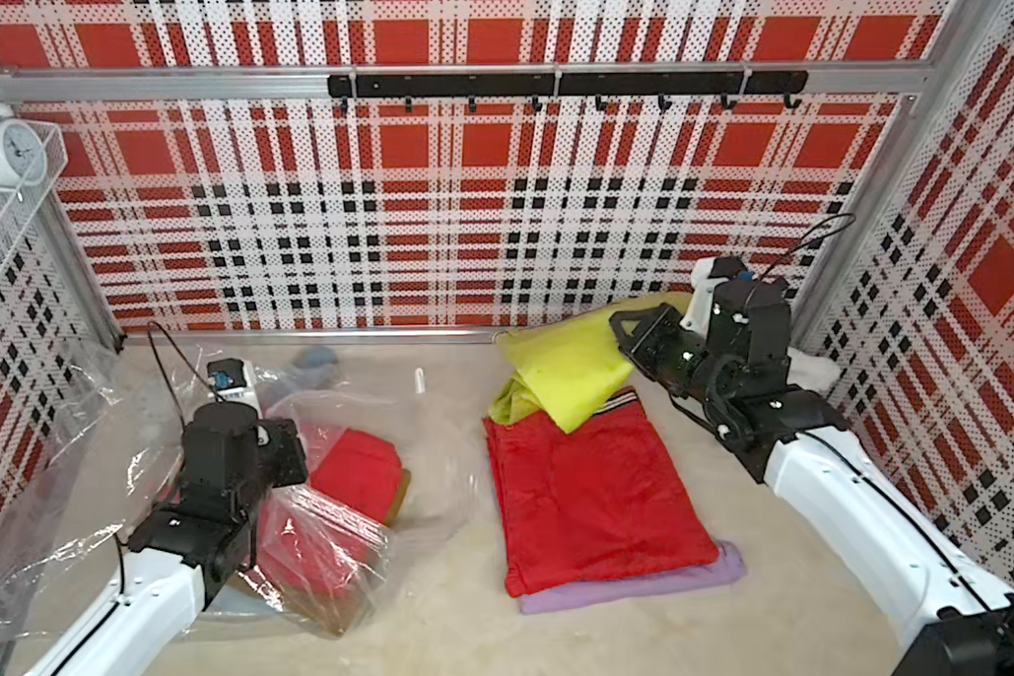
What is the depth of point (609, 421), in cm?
106.7
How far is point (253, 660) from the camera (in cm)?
88.8
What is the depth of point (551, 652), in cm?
89.4
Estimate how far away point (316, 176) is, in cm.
105.2
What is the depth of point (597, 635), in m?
0.911
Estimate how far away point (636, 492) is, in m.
0.981
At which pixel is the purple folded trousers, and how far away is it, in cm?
(560, 599), 90.9 cm
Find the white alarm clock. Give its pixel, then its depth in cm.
(4, 150), 81.4 cm
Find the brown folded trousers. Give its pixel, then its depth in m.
(334, 615), 0.830 m
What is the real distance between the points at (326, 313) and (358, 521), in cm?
55.2
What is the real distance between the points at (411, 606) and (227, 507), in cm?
37.8
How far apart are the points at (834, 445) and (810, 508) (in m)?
0.053
